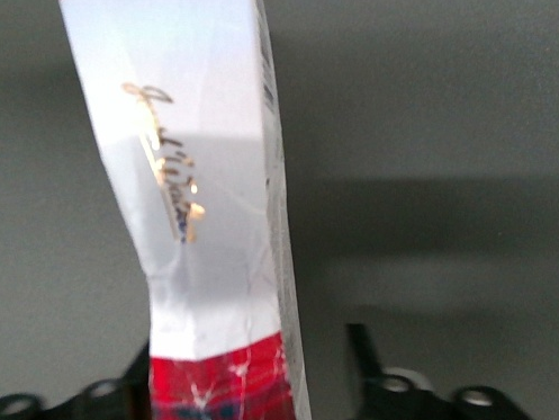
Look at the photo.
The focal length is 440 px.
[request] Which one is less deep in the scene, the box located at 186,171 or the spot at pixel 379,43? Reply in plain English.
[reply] Between the box located at 186,171 and the spot at pixel 379,43, the one more in the foreground is the box located at 186,171.
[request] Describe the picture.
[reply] A white package with shiny gold script and a red plaid end is on a plain grey surface, with black gripper fingers at the bottom edge.
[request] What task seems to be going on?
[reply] The gripper seems to be positioned to pick up, or to have just put down, a white and red package.
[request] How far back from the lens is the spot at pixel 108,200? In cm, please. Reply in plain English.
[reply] The spot at pixel 108,200 is at a depth of 19.5cm.
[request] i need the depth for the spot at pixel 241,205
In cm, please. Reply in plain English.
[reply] The distance from the camera to the spot at pixel 241,205 is 8.6cm.
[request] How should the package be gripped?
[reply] Gently by its sides, without crushing it.
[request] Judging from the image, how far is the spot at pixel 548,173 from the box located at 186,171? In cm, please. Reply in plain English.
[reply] The actual distance between the spot at pixel 548,173 and the box located at 186,171 is close to 16.1cm.
